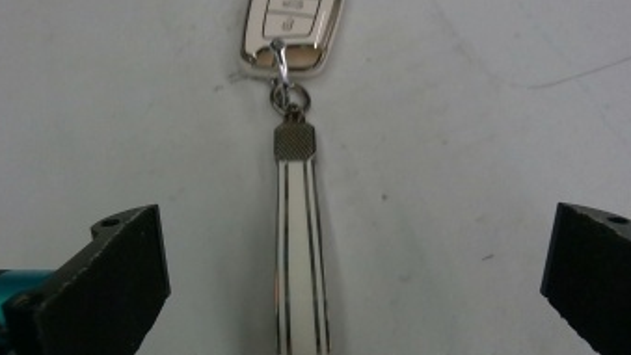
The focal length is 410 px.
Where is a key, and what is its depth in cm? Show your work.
Pixel: (295, 6)
Edges: (244, 29), (334, 29)
Apparent size = 334 - 244 = 90 px
Physical size ~ 4.0 cm
Depth = focal length * physical size / apparent size = 410 * 4.0 / 90 = 18.2 cm
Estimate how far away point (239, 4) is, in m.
0.192
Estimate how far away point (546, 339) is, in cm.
14.2
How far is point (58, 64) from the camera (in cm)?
18.3
